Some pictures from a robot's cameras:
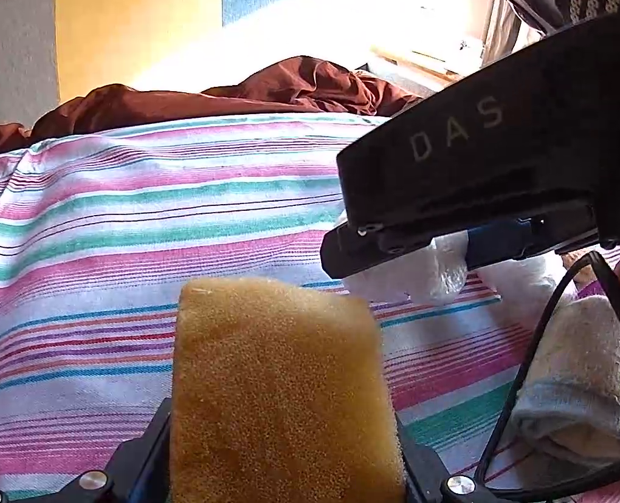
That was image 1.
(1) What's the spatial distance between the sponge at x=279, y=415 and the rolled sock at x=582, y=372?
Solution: 11.1 cm.
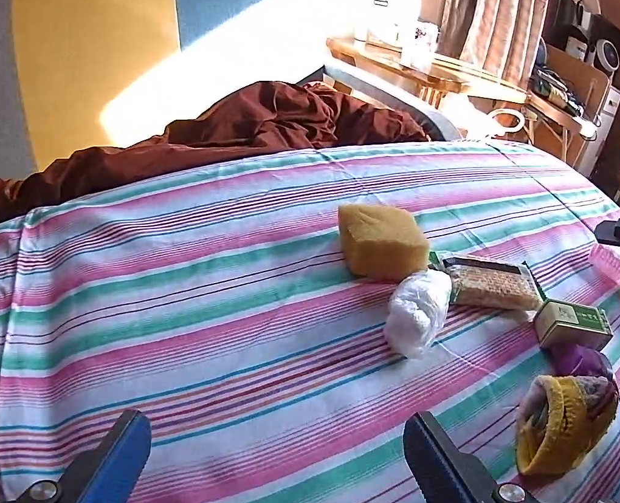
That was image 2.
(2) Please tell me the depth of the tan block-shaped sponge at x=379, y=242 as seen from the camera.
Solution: 27.9 cm.
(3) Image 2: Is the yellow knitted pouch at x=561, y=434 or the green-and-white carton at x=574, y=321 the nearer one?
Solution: The yellow knitted pouch.
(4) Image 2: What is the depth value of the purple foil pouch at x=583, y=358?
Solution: 21.0 cm.
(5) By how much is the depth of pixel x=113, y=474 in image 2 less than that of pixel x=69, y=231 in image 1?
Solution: 10.9 cm.
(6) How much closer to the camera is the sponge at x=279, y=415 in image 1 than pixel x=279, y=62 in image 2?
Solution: 81.8 cm.
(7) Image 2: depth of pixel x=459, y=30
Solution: 135.0 cm.
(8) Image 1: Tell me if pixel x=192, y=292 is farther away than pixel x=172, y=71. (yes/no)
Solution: No.
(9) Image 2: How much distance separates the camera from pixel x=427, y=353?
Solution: 24.5 cm.
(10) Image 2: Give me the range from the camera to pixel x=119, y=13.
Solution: 63.4 cm.
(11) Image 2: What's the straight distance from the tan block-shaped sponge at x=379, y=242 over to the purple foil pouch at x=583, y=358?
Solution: 18.0 cm.
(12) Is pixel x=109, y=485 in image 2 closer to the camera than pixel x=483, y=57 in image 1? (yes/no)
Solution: Yes.
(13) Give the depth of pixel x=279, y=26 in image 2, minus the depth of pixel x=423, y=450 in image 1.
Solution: 76.0 cm.
